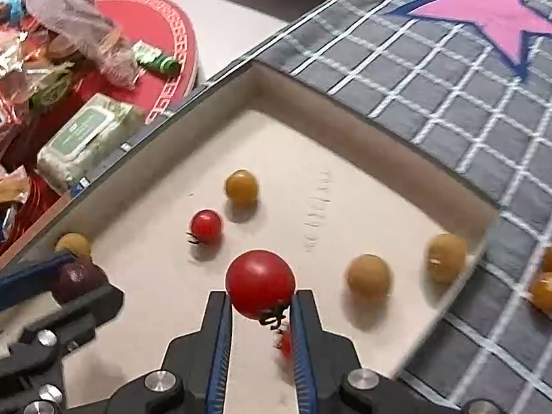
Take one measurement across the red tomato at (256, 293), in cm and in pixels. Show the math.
Actual span ~ 2.1 cm
Opposite edges: (245, 316), (276, 254)
Span in the image = sqrt((276 - 245)**2 + (316 - 254)**2) = 69 px
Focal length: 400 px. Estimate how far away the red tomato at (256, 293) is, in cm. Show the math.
Distance = focal length * actual span / span in the image = 400 * 2.1 / 69 = 12.2 cm
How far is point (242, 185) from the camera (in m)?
0.24
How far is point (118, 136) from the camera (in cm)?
52.5
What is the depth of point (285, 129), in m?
0.29
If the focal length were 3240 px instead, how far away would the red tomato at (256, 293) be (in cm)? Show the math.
Distance = focal length * actual span / span in the image = 3240 * 2.1 / 69 = 98.6 cm
